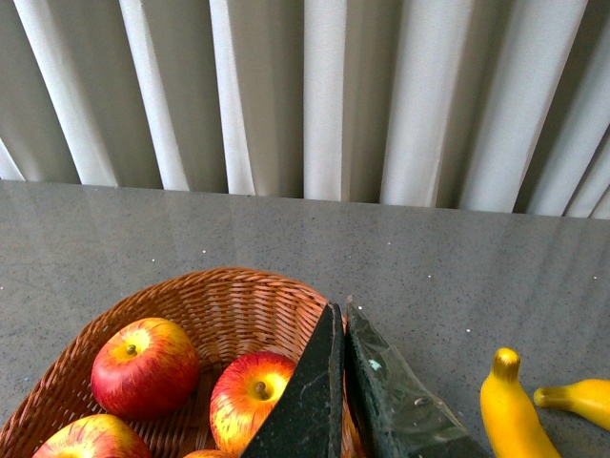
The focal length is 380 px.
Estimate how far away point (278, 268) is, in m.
0.485
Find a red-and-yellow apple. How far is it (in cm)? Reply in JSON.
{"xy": [246, 391], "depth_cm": 24.4}
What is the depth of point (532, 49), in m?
0.482
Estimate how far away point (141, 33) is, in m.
0.493
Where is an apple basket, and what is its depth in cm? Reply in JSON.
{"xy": [235, 312], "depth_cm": 36.9}
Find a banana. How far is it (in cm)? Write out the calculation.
Pixel: (513, 428)
Edges: (483, 422), (531, 402)
Size in the image = sqrt((531 - 483)^2 + (422 - 402)^2) = 52 px
Physical size: about 3.7 cm
Depth = focal length * physical size / size in the image = 380 * 3.7 / 52 = 27.0 cm
